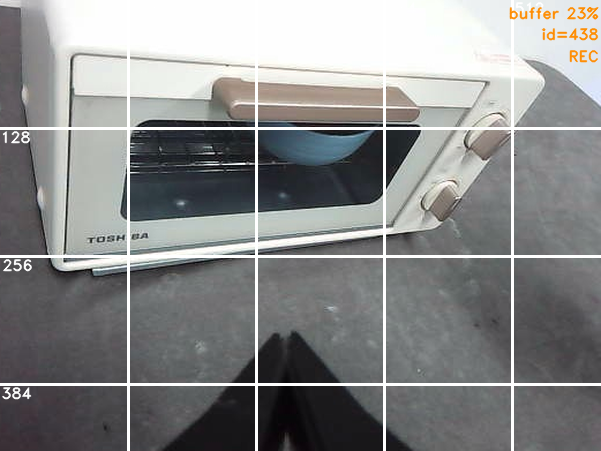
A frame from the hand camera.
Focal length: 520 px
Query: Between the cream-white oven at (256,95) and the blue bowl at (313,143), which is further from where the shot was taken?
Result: The blue bowl.
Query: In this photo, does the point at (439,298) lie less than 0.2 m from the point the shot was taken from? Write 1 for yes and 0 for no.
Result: 0
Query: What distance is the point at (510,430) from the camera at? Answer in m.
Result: 0.438 m.
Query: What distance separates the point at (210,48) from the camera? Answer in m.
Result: 0.284 m.
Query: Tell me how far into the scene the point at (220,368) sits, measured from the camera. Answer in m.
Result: 0.386 m.
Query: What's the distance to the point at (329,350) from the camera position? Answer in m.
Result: 0.431 m.
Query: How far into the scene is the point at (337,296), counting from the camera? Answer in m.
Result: 0.474 m.
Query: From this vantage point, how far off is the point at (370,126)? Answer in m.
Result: 0.402 m.
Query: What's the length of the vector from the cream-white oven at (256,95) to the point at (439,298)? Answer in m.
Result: 0.314 m.
